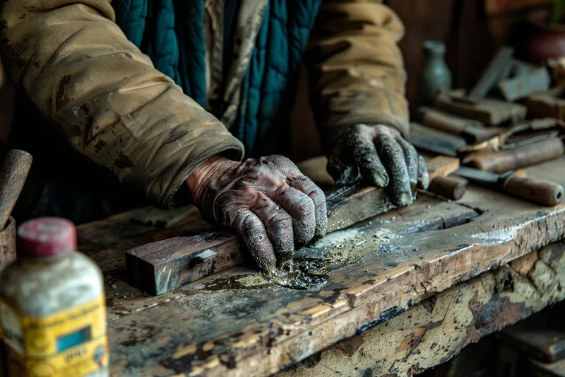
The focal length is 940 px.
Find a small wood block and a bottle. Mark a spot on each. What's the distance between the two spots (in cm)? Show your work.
Small wood block: pixel (484, 110), depth ≈ 153.6 cm
Bottle: pixel (433, 73), depth ≈ 168.6 cm
Offset across the image ≈ 9.9 cm
Depth offset = 168.6 - 153.6 = 15.0 cm
Total distance = sqrt(offset across the image^2 + depth offset^2) = sqrt(9.9^2 + 15.0^2) = 18.0 cm
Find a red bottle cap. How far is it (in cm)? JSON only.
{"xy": [46, 237], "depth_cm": 72.3}
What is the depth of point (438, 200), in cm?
118.9
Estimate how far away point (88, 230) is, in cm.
113.7
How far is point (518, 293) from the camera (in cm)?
112.3
